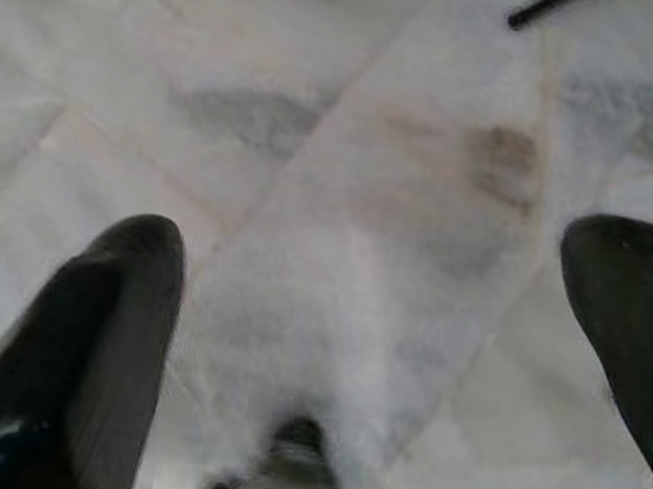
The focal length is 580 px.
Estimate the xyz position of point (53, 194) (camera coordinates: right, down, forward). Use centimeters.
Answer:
(-34.3, -6.3, 70.9)

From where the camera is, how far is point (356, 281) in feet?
2.249

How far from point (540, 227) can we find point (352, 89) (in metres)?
0.285

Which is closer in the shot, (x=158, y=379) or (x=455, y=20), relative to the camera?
(x=158, y=379)

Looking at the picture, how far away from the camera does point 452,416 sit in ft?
2.171

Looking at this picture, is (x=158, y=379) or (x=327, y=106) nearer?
(x=158, y=379)

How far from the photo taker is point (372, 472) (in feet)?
2.129

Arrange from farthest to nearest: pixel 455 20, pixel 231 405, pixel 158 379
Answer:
pixel 455 20 → pixel 231 405 → pixel 158 379

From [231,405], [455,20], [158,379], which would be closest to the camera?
[158,379]

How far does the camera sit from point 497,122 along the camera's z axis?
2.389ft

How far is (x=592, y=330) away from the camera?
95 millimetres

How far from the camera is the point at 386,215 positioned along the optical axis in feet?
2.302

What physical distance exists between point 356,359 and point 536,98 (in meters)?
0.396

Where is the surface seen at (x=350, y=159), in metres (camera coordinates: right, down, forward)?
(0.030, -0.104, 0.716)

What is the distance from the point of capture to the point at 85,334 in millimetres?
61

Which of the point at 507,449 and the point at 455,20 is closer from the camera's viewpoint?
the point at 507,449

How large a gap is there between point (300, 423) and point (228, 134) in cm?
35.7

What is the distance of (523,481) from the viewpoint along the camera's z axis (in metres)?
0.653

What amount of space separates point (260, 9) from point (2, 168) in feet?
1.313

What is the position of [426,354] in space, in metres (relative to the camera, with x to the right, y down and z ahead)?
(0.113, 0.124, 0.672)

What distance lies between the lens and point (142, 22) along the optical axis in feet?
2.525

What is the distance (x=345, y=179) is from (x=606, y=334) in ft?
2.057

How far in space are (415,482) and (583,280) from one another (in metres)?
0.611
